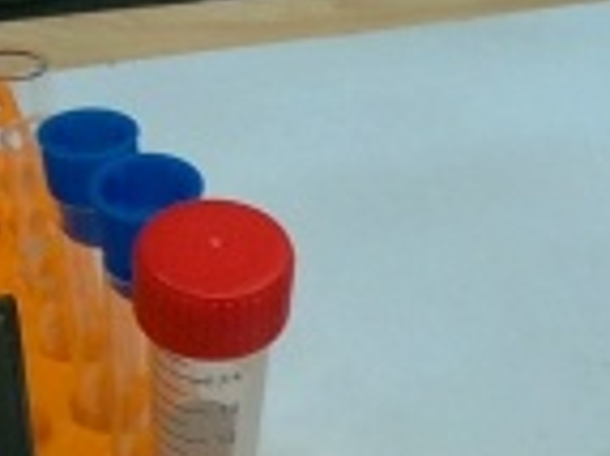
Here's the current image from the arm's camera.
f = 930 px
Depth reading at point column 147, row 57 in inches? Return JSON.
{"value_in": 18.8}
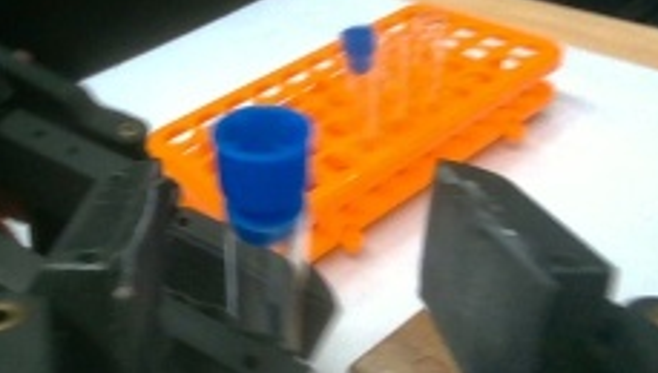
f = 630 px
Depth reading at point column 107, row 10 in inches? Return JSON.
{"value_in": 43.5}
